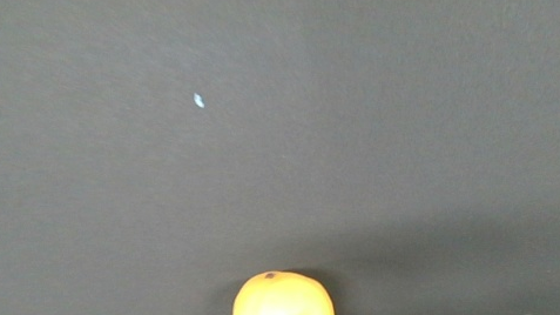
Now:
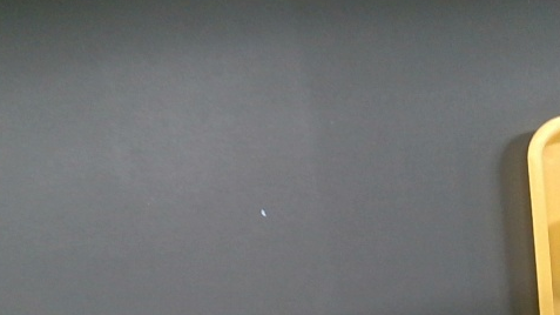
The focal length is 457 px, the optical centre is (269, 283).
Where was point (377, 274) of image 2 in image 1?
[419, 216]
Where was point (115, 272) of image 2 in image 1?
out of view
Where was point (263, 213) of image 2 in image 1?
[198, 100]
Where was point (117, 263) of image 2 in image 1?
out of view
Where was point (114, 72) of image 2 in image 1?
out of view
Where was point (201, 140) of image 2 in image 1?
out of view
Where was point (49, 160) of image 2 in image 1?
out of view
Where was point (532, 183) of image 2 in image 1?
out of view
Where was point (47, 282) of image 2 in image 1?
out of view
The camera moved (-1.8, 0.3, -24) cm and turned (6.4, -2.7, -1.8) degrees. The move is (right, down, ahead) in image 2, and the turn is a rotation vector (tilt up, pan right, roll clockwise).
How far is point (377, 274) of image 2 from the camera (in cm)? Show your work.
In image 1: (419, 216)
Lens distortion: small
With the camera's turn undone = (419, 216) rotated by (-6.4, 2.7, 1.8) degrees = (443, 272)
Parallax in x = 443 - 377 = 66 px
Pixels from centre = 443 - 269 = 174 px
Depth = (focal length × move right - pixels from centre × move ahead) / parallax = (457 × (-1.8) - 174 × (-24)) / 66 = (-822.6 - (-4176)) / 66 = 3353.4 / 66 = 50.8 cm
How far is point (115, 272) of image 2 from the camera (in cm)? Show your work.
In image 1: out of view, so can't triangulate
Estimated depth ≈ 52.3 cm
